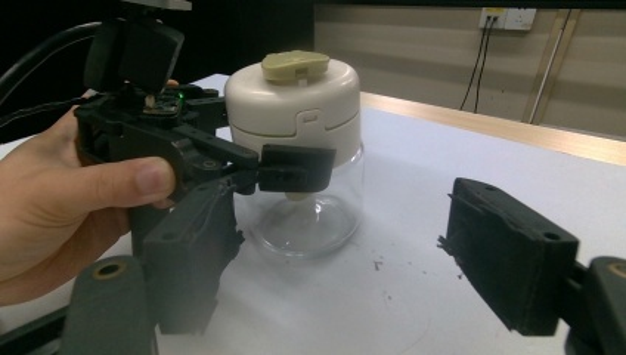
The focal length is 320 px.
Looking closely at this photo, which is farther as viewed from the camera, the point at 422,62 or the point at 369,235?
the point at 422,62

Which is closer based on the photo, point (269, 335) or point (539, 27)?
point (269, 335)

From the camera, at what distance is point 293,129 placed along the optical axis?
0.523ft

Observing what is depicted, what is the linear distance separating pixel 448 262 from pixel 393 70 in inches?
55.93

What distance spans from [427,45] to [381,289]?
1.38 m

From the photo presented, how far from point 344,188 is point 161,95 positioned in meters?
0.12

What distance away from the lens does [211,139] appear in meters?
0.15

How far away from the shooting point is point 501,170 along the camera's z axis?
288 mm

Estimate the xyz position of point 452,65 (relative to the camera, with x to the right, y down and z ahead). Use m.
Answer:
(0.586, -0.467, 1.327)

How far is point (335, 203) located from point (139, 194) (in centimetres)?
11.2

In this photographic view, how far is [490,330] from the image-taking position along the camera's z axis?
0.17m

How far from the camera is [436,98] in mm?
1436

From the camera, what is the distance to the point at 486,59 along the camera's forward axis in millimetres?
1254

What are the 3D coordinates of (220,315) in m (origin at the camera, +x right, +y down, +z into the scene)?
(-0.053, 0.080, 0.186)

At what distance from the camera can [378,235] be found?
23.1 cm

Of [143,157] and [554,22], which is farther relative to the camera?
[554,22]

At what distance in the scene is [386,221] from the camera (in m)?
0.24

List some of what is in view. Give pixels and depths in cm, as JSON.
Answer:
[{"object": "jar", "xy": [296, 101], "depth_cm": 15.5}]
